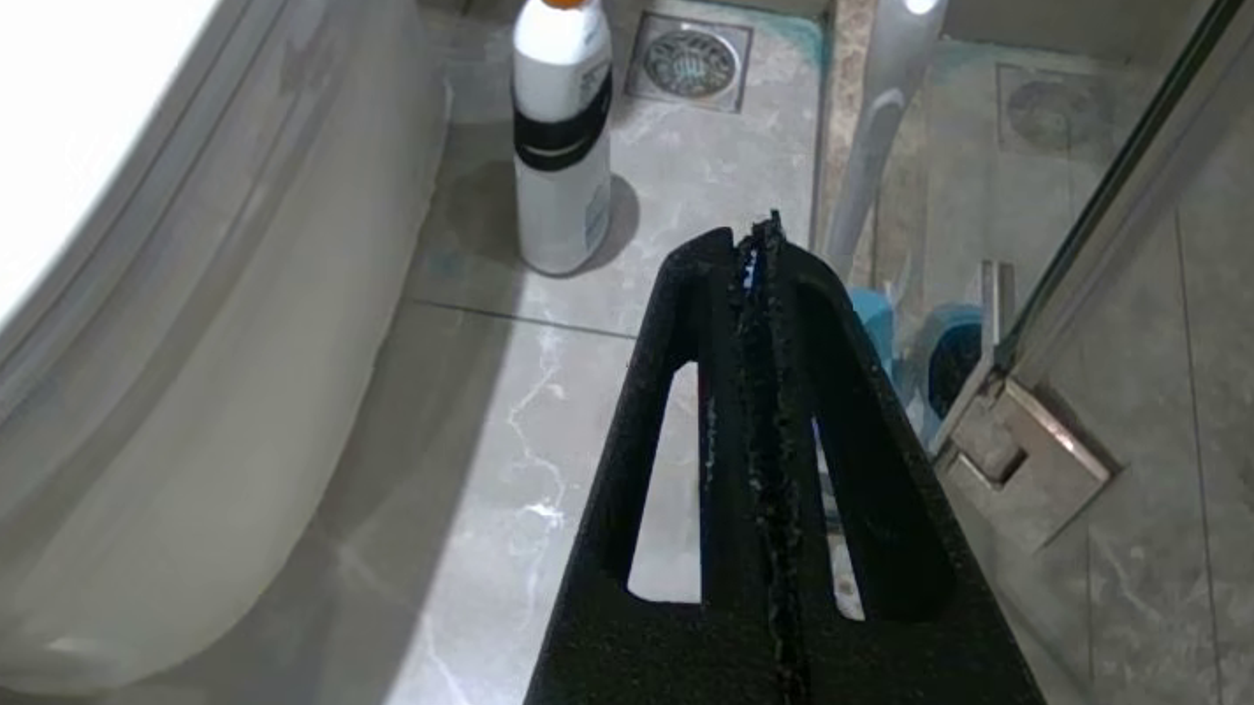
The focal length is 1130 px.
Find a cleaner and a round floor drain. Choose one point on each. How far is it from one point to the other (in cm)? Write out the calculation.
Cleaner: pixel (561, 37), depth ≈ 66.6 cm
Round floor drain: pixel (686, 58), depth ≈ 96.2 cm
Difference in the image plane ≈ 10.3 cm
Depth difference = 96.2 − 66.6 = 29.6 cm
Total distance = √(difference in the image plane² + depth difference²) = √(10.3² + 29.6²) = 31.3 cm
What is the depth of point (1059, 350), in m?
0.410
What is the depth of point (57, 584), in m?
0.554
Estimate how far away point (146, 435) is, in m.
0.513
